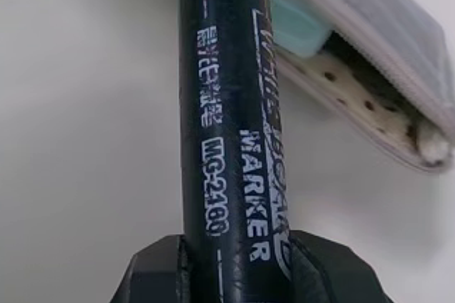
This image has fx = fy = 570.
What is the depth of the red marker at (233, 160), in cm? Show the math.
Physical size ≈ 1.7 cm
Endpoints: (183, 163), (284, 157)
Size in pixels = √((284 − 183)² + (163 − 157)²) = 101 px
Distance = focal length × physical size / size in pixels = 570 × 1.7 / 101 = 9.6 cm
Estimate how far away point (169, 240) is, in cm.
9.2
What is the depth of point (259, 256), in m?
0.086
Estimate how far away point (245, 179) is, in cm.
9.1
